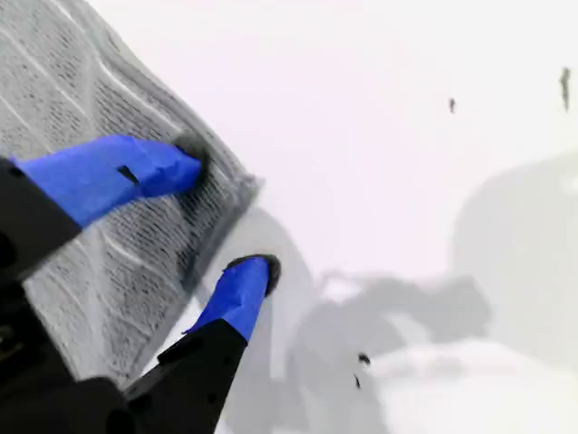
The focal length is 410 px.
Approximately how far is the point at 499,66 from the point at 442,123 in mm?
17

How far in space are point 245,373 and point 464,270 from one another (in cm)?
8.5

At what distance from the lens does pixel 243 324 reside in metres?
0.105

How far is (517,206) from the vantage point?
0.311ft

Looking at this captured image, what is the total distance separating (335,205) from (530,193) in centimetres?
4.8

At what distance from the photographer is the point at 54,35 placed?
0.158m

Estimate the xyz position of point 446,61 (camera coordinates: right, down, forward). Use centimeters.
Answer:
(3.7, -3.6, 9.6)

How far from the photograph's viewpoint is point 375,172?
0.109 metres

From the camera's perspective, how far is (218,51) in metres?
0.126

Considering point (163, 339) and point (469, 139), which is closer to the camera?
point (469, 139)

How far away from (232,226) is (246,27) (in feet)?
0.198

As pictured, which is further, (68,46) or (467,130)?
(68,46)

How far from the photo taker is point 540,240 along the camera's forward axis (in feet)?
0.308

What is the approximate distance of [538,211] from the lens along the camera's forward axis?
9.3 cm

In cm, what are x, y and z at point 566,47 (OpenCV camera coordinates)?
(5.8, -3.5, 8.5)

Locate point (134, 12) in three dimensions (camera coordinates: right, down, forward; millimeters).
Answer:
(-52, -68, 139)

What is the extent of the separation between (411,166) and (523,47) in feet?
0.114

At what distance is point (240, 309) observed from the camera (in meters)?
0.107

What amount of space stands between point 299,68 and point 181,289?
0.089m

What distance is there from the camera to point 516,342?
101 millimetres
